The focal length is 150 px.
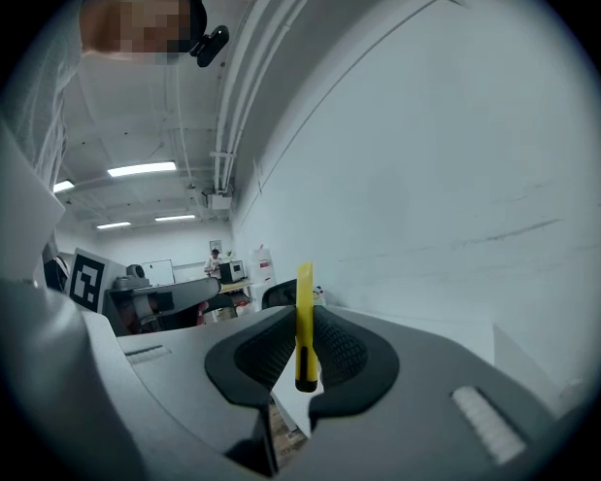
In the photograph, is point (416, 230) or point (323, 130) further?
point (323, 130)

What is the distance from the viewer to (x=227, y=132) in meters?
1.521

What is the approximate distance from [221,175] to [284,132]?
1.858 meters

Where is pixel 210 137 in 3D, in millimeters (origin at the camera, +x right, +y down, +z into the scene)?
(-1806, -2017, 2259)

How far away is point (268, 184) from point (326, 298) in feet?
4.819

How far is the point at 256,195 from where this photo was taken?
2221 mm

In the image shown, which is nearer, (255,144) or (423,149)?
(423,149)

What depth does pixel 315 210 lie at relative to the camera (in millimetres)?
1028

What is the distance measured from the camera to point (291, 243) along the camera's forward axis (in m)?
1.401

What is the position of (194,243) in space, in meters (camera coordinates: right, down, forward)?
(-4.178, 0.144, 5.085)

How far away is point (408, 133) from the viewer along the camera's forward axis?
42.6 centimetres

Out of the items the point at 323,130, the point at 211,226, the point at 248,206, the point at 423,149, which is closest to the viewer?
the point at 423,149

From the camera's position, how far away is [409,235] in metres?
0.516

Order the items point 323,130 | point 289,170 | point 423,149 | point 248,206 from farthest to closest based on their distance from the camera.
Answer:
point 248,206 > point 289,170 > point 323,130 > point 423,149

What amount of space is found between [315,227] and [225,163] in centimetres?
202.8

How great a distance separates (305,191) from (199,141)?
2.843 m

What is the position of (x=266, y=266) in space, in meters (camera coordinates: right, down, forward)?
(-0.462, 0.358, 1.951)

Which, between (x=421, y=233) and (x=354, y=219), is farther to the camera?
(x=354, y=219)

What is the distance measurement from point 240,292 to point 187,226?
10.970ft

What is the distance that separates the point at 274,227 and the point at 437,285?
1.596 metres

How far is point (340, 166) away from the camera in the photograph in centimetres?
77.2

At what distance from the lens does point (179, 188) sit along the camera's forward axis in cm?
339.8

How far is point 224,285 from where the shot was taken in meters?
3.030
